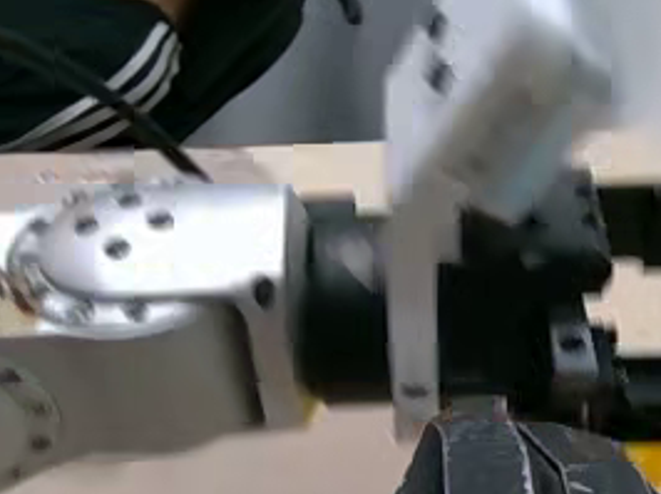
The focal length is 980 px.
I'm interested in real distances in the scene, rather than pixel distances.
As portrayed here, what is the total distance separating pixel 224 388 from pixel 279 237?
0.039m

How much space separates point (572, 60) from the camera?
0.595 ft

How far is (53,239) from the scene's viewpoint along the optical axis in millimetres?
236

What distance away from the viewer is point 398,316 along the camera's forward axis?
22.2cm

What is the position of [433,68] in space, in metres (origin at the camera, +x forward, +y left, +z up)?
(0.205, -0.021, 0.036)

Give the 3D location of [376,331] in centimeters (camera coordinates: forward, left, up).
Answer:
(23.5, -1.1, -2.0)

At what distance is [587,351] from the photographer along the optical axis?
209mm

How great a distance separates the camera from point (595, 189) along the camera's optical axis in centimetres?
24.6

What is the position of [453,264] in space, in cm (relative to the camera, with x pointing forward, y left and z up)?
(21.7, -2.7, -0.4)

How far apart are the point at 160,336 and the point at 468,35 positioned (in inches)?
3.63

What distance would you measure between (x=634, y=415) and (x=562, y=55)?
0.266 feet

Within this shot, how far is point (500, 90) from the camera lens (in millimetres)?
186

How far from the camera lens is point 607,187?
0.813 ft

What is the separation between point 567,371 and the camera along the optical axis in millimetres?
206

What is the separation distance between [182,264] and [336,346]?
0.135ft

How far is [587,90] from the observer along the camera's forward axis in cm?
18.6

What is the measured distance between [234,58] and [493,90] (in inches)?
35.90

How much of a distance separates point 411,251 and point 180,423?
0.238ft
